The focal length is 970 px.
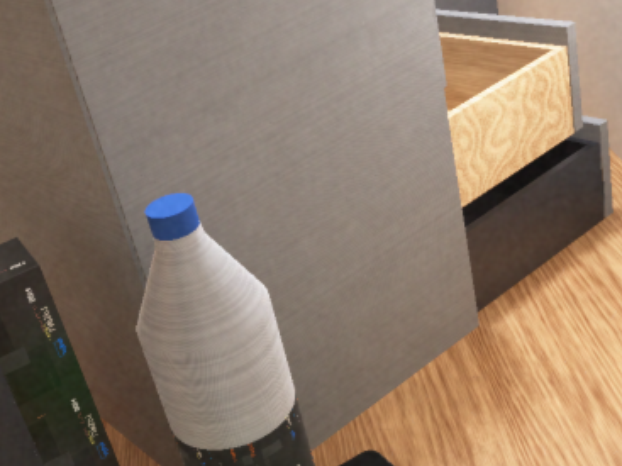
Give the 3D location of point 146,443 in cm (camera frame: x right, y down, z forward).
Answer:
(-14.6, 18.7, 84.9)

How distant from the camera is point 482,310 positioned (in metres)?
0.958

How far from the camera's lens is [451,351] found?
91.2 centimetres

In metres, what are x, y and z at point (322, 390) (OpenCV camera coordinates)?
(0.009, 0.133, 0.820)

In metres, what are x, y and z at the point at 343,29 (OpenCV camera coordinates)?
(0.023, -0.152, 0.734)

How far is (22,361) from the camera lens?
62.8cm

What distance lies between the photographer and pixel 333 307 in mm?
802

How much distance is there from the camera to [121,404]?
85.3cm

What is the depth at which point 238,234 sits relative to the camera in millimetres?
717

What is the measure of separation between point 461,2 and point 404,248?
32.79 inches

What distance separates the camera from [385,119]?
0.787 meters

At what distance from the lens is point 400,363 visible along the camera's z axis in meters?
0.878

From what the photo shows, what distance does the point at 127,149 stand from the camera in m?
0.636

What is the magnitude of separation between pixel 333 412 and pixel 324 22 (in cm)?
32.9
